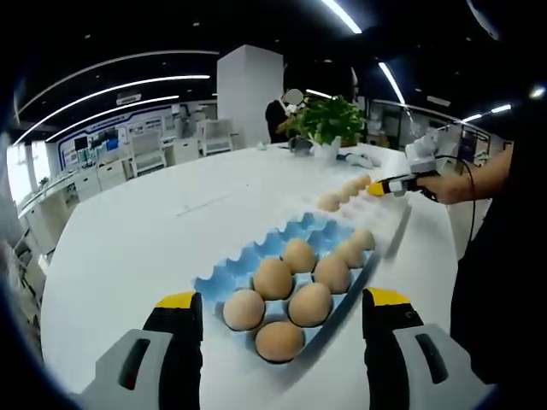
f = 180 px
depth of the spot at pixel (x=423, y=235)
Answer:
31.1 centimetres, roughly.
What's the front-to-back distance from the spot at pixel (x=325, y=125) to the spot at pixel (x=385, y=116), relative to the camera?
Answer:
Roughly 407.5 centimetres.
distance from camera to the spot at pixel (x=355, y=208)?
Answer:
The spot at pixel (x=355, y=208) sits about 35.5 centimetres away.
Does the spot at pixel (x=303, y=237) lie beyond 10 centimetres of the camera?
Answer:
Yes
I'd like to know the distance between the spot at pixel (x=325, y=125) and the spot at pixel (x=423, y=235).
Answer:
About 61.1 centimetres.
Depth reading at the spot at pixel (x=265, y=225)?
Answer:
About 36.2 centimetres from the camera.
